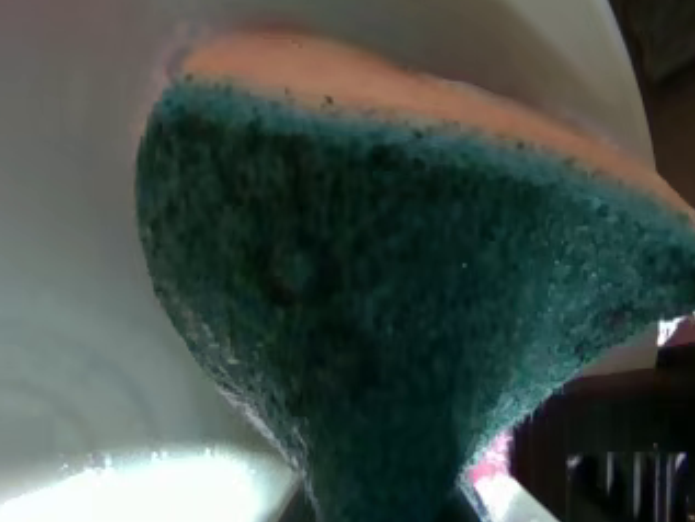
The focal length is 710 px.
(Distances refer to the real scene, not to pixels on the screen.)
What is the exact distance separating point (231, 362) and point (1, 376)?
0.108 feet

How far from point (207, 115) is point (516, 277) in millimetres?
39

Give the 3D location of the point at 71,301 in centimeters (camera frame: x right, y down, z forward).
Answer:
(-3.6, 0.5, 9.5)

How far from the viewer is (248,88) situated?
0.08 m

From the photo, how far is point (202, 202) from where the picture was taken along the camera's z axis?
3.27 inches

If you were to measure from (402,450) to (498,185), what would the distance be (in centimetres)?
3.2

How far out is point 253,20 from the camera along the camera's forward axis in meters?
0.09

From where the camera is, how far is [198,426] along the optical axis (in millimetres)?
106

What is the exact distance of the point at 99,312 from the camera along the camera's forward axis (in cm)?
9.6

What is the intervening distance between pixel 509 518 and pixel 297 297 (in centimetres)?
7.4

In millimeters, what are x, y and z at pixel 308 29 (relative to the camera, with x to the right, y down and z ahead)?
(-5, -29, 90)

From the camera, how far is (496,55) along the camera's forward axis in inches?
3.86

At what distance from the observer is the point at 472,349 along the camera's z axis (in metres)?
0.08

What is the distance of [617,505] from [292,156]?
0.07 m

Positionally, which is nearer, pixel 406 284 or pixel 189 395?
pixel 406 284

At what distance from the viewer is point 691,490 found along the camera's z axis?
0.332 feet

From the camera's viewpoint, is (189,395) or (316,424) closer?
(316,424)

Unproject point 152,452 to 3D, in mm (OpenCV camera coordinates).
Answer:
(-29, 28, 106)

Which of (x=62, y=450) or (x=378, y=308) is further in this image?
(x=62, y=450)

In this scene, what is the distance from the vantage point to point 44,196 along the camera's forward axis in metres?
0.09
